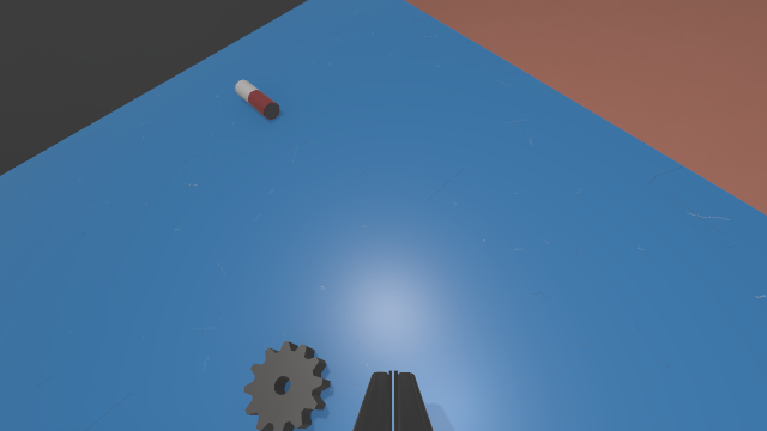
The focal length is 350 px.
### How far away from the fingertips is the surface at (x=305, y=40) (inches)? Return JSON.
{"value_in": 12.3}

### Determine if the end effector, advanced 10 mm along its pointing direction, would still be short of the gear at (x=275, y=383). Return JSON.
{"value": true}

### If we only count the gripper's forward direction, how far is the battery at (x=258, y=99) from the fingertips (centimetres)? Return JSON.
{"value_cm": 15.9}

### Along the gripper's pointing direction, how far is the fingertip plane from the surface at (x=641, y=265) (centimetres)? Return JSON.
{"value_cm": 3.7}

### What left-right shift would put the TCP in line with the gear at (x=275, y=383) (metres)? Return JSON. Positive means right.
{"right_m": -0.055}

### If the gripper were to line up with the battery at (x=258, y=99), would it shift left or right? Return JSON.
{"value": "left"}

